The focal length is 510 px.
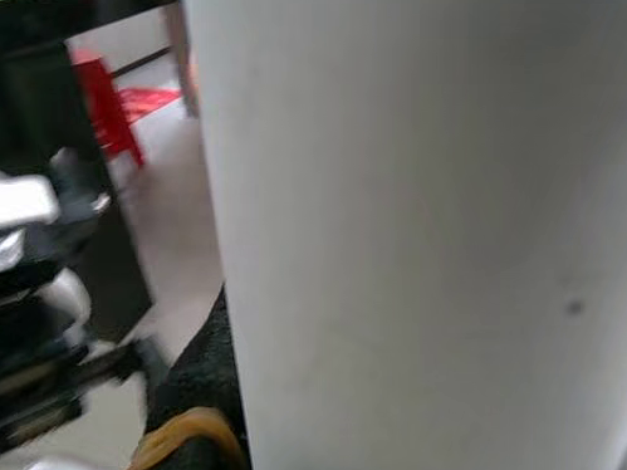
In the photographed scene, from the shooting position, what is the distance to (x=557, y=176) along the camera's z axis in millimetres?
44

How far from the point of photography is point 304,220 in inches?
1.98

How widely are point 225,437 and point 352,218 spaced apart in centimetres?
4.0

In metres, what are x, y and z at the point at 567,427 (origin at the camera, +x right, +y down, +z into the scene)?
(0.029, 0.022, 0.057)

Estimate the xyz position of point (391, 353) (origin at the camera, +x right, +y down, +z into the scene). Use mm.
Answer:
(8, 12, 53)

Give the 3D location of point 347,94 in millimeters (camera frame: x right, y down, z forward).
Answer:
(3, -12, 44)

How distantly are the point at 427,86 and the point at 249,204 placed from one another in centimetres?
2.2

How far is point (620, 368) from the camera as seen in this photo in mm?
55

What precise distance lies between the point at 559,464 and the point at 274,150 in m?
0.050

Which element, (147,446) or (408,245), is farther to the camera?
(147,446)

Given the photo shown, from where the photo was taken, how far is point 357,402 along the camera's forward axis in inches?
2.23

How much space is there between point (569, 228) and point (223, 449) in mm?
52

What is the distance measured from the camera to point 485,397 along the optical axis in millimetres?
54

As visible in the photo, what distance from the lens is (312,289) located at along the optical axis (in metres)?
0.053

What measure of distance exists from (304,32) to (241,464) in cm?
5.6

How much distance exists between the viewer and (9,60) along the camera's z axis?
2.980 ft

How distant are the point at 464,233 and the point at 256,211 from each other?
0.070ft

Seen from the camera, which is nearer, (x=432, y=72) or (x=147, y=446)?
(x=432, y=72)

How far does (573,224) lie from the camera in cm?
4.5

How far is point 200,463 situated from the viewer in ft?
0.222

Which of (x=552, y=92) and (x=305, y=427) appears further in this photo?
(x=305, y=427)
